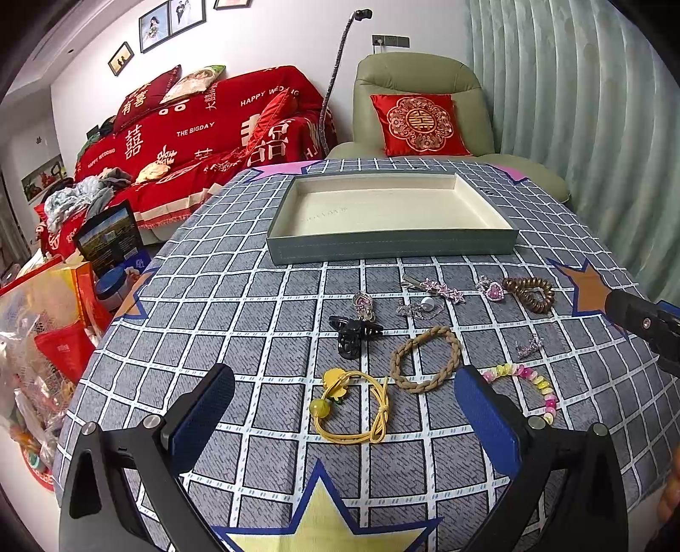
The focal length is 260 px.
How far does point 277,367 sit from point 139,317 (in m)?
0.19

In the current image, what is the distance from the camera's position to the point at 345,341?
0.19m

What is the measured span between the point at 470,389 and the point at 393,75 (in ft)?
4.94

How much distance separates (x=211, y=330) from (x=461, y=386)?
209 millimetres

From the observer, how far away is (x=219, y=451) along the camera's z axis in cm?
13.8

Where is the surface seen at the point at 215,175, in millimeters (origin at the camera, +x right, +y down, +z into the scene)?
(-569, -517, 992)

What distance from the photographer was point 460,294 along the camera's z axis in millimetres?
227

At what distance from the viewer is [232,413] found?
0.525 feet

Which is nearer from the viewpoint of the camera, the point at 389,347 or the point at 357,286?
the point at 389,347

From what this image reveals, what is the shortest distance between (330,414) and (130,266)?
2.062 feet

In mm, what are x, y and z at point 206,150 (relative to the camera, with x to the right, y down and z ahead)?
(-886, -906, 1357)

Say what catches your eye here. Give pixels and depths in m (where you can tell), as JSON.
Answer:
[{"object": "brown coil hair tie", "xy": [529, 293]}, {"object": "yellow cord bracelet", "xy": [353, 408]}, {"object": "braided tan bracelet", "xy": [425, 357]}, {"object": "bead bracelet", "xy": [534, 378]}, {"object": "red sofa", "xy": [191, 136], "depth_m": 1.313}]

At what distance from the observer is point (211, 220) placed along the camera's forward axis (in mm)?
394

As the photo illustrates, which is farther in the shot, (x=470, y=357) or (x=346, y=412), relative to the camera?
(x=470, y=357)

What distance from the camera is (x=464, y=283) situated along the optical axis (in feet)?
0.80

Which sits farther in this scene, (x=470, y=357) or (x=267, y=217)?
(x=267, y=217)

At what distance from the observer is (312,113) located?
4.051 ft

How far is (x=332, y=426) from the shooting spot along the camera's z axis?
15.3 cm
